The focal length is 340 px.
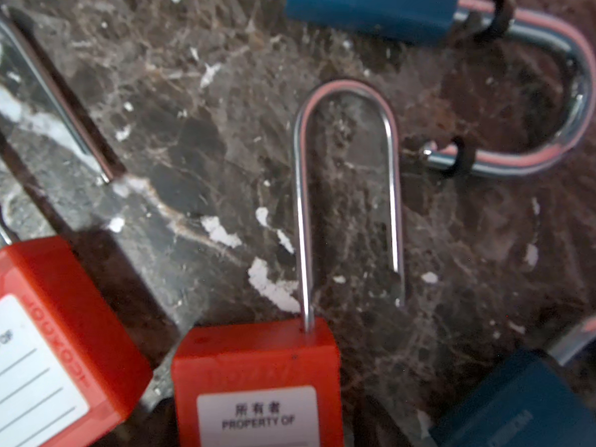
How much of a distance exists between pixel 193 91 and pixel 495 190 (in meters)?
0.086

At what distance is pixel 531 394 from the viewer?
9.2 cm

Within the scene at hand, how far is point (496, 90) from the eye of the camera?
9.7cm

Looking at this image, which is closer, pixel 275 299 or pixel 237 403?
pixel 237 403

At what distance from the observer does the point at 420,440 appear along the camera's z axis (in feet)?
0.344

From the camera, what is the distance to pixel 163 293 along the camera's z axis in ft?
0.302

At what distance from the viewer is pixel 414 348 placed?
0.102 m

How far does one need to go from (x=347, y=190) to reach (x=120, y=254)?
0.065 m

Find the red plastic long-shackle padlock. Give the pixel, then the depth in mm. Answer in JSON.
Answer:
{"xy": [257, 359], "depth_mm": 76}

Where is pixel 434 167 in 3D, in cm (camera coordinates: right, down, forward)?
(3.5, -1.4, 9.3)

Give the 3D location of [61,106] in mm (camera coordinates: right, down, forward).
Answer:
(-62, -29, 82)

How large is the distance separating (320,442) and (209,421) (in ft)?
0.084

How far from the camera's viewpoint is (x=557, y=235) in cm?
10.3

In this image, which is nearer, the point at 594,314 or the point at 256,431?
the point at 256,431

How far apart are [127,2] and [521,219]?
4.72 inches

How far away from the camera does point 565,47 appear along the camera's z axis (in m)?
0.089

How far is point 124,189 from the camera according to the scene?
0.289 ft
